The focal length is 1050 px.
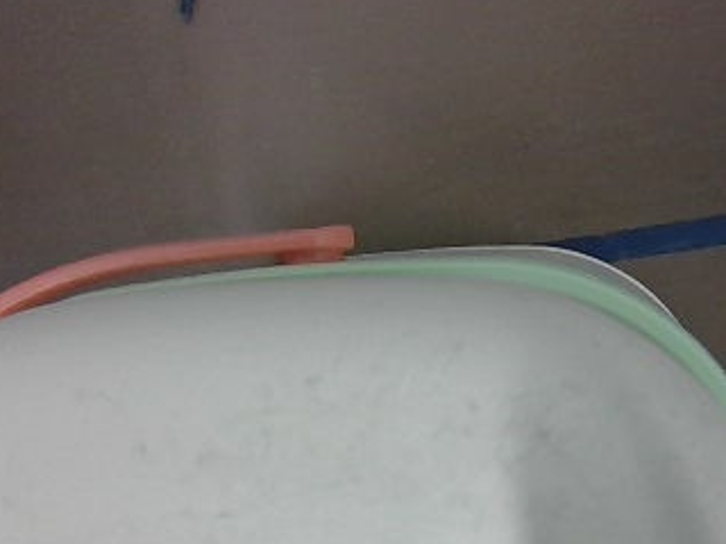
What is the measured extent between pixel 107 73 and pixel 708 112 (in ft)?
0.677

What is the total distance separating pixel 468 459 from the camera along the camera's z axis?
17.9cm

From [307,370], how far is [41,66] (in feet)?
0.792

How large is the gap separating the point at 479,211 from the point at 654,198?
5.9cm

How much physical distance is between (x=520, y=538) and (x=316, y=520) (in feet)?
0.124

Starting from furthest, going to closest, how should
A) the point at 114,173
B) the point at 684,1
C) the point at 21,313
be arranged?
1. the point at 114,173
2. the point at 684,1
3. the point at 21,313

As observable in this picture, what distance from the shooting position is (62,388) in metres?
0.209

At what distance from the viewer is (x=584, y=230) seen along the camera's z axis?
351 millimetres

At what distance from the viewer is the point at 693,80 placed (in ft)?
1.112

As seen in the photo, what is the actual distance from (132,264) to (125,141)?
0.512ft

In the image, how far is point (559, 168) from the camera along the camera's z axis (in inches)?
13.84

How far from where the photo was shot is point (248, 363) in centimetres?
19.5

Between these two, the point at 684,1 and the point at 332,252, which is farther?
the point at 684,1

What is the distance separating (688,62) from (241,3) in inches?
5.96

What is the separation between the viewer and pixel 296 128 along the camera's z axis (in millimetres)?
372

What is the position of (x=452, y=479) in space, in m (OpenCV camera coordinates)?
(0.015, 0.036, 0.180)

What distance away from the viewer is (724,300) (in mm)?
342

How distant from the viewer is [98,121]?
38.8 cm

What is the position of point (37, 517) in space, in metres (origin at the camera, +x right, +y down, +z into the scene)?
(-0.062, 0.047, 0.207)

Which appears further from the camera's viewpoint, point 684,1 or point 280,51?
point 280,51

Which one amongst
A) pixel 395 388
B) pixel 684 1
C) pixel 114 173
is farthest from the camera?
pixel 114 173

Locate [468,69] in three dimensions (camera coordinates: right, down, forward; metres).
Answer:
(0.036, -0.068, 0.356)
